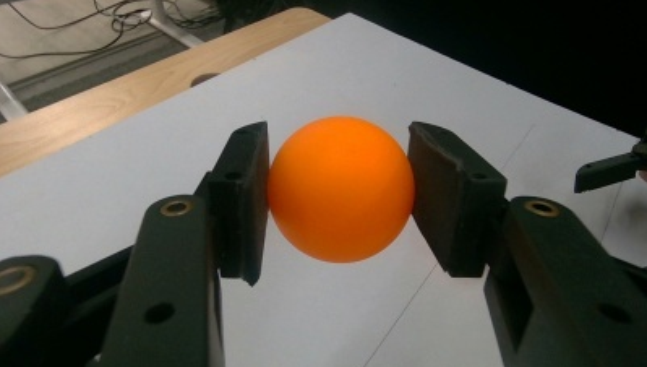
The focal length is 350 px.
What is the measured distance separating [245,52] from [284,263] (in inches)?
13.33

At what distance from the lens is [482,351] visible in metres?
0.225

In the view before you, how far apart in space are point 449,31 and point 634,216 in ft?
3.244

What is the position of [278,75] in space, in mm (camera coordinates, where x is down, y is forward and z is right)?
(-125, 407, -53)

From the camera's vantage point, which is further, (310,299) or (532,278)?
(310,299)

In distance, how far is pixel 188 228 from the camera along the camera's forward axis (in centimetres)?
6.9

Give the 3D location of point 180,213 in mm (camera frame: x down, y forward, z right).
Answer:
(6, 74, -30)

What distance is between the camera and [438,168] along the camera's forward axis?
9.3 centimetres

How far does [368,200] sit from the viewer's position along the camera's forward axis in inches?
3.65

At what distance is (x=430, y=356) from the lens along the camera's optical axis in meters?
0.219

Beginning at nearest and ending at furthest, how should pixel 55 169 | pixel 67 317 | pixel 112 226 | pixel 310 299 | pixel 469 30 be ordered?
pixel 67 317
pixel 310 299
pixel 112 226
pixel 55 169
pixel 469 30

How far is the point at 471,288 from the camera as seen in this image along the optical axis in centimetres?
25.3

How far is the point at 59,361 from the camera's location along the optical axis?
0.059 meters

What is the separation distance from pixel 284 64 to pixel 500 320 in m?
0.399

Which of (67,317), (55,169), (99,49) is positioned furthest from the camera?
(99,49)

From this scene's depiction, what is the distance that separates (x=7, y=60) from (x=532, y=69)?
206.2cm

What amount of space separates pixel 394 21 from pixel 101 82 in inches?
48.73

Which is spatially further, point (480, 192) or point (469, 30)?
point (469, 30)

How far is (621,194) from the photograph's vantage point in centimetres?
33.2

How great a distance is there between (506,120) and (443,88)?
0.081 m

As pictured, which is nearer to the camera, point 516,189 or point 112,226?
point 112,226

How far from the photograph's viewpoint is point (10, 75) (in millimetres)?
1447

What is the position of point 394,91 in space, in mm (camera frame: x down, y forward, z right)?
(-106, 409, 82)
